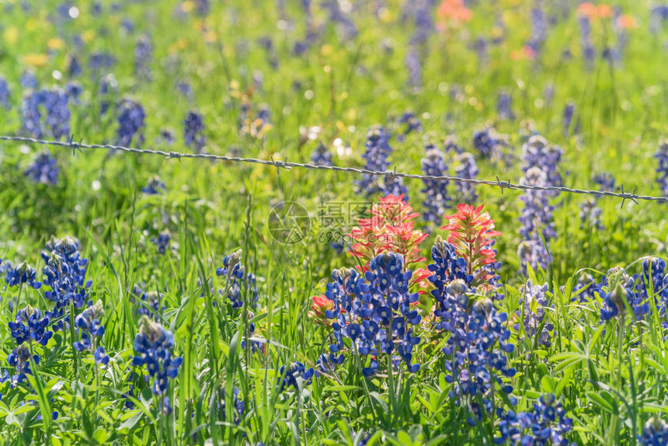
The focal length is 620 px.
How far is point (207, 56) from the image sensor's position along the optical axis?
7.71 meters

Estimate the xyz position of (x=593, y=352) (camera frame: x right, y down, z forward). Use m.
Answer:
(0.83, 0.41, 1.98)

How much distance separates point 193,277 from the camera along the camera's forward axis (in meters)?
2.18

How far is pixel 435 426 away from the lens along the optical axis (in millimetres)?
1759

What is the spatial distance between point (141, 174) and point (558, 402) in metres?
3.18

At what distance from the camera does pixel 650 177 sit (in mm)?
3779

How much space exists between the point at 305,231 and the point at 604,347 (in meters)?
1.48

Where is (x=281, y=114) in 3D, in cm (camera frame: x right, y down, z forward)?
(-41, -86, 492)

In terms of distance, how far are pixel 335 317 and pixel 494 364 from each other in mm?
516

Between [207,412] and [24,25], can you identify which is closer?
[207,412]

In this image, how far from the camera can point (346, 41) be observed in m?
8.19

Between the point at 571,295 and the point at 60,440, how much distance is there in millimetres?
1715

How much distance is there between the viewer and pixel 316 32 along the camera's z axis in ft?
26.1

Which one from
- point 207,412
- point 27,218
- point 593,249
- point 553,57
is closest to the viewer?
point 207,412

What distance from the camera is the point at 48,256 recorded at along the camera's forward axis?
7.24ft

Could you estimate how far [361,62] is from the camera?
7457 millimetres

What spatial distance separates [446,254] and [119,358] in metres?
1.08

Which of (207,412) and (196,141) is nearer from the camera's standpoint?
(207,412)

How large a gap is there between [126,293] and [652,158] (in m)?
3.15

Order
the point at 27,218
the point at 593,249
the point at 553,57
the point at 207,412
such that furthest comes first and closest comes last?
the point at 553,57 → the point at 27,218 → the point at 593,249 → the point at 207,412

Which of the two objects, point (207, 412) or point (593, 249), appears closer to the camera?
point (207, 412)

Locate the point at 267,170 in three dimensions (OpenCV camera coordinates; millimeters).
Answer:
(-433, -342, 4059)

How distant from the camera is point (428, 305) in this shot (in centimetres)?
255
